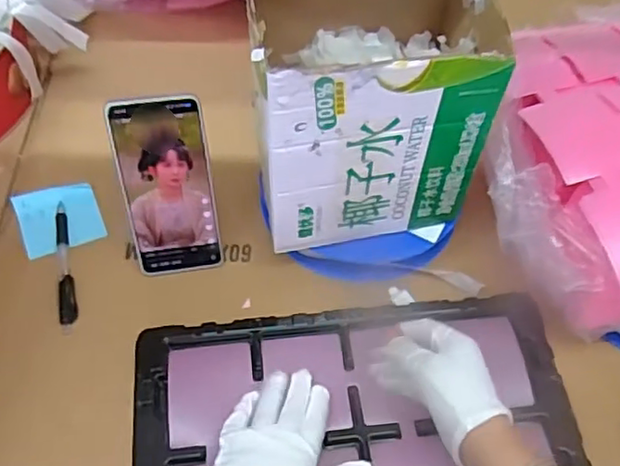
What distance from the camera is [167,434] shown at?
1.679 ft

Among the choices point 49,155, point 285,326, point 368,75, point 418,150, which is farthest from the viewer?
point 49,155

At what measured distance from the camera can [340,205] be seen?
536 mm

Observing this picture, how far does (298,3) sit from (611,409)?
44.0 centimetres

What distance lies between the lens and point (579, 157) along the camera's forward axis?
1.645 feet

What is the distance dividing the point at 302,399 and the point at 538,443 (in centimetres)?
20.6

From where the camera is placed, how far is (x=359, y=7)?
21.56 inches

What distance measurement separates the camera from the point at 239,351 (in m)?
0.555

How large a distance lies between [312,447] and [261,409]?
56 millimetres

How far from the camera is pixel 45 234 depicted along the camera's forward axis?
620mm

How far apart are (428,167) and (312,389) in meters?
0.214

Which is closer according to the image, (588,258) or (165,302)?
(588,258)

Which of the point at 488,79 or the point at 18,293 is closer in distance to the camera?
the point at 488,79

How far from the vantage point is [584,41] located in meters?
0.610

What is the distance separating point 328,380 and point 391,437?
0.074 metres

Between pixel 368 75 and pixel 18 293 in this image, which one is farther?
pixel 18 293

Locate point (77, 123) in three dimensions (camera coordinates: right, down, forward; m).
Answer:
(-0.262, -0.122, 0.729)

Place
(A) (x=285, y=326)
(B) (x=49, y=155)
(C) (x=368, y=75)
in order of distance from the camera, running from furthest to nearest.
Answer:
(B) (x=49, y=155)
(A) (x=285, y=326)
(C) (x=368, y=75)

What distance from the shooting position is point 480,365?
471 millimetres

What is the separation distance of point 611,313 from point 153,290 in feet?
1.360

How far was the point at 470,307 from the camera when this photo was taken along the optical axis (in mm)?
584

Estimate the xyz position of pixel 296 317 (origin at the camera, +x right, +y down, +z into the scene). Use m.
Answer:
(-0.012, 0.078, 0.570)

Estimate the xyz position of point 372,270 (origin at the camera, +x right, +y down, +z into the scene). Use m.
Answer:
(0.061, 0.037, 0.606)
